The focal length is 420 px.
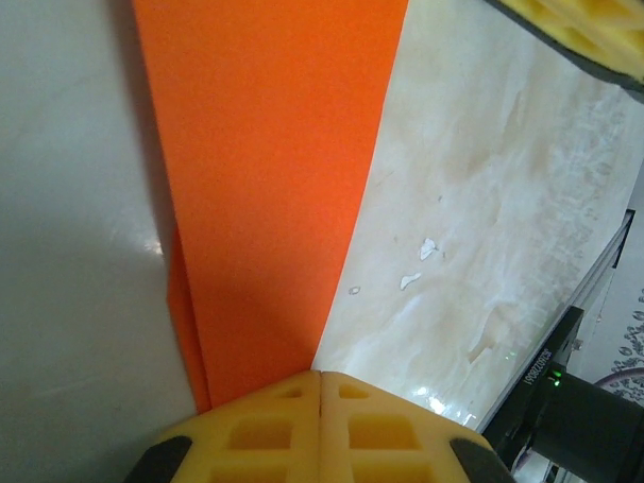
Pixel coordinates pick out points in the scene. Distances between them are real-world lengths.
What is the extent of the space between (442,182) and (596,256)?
1.138ft

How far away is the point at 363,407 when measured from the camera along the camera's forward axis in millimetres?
75

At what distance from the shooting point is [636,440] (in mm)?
260

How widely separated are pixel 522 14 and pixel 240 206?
2.57 inches

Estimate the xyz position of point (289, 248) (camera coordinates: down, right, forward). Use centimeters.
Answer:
(0.1, -0.6, 7.4)

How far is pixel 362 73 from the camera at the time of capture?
0.07 meters

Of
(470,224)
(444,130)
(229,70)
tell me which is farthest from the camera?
(470,224)

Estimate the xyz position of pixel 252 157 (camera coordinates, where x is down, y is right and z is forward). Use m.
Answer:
(-0.012, -0.010, 0.062)

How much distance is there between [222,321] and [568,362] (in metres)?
0.41

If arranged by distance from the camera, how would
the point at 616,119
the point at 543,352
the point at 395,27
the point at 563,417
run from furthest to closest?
the point at 543,352, the point at 563,417, the point at 616,119, the point at 395,27

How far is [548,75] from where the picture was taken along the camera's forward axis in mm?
146

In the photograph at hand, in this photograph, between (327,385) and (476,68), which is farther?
(476,68)

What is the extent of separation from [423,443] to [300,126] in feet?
0.17

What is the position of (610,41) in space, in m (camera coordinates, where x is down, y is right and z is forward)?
(-0.030, 0.043, 0.062)

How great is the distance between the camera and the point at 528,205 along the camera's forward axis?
17.6cm

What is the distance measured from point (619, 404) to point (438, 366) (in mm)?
209

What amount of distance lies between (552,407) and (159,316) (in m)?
0.31

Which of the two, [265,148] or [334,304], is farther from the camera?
[334,304]

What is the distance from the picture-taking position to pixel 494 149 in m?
0.13

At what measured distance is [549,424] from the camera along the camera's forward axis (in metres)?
0.28

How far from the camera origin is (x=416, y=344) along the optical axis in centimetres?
13.2

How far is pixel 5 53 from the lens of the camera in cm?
3.8

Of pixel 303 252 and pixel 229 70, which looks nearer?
pixel 229 70
